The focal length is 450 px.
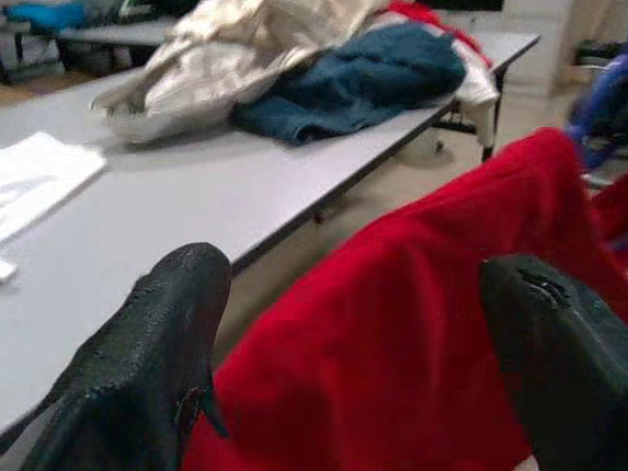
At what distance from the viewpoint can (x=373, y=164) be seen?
0.53 m

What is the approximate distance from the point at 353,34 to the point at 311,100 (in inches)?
8.64

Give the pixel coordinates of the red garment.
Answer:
[398,331]

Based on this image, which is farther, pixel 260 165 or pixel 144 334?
pixel 260 165

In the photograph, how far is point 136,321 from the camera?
0.218ft

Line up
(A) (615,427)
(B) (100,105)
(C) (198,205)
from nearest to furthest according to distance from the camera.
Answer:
(A) (615,427)
(C) (198,205)
(B) (100,105)

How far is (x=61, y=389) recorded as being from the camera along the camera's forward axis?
5.8 centimetres

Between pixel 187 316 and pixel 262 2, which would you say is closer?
pixel 187 316

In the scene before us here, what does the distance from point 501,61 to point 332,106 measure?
1.648 ft

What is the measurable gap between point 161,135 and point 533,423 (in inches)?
23.64

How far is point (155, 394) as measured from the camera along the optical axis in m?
0.06

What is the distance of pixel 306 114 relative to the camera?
0.58 metres

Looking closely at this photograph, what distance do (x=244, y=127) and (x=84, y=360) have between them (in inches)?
22.70

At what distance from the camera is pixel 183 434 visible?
0.07 meters

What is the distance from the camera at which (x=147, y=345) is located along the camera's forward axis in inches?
2.44

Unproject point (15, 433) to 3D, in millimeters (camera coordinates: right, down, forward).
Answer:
(-174, 115, 263)

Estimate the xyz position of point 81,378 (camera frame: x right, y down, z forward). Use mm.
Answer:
(-30, 19, 58)

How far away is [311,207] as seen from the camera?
0.45m
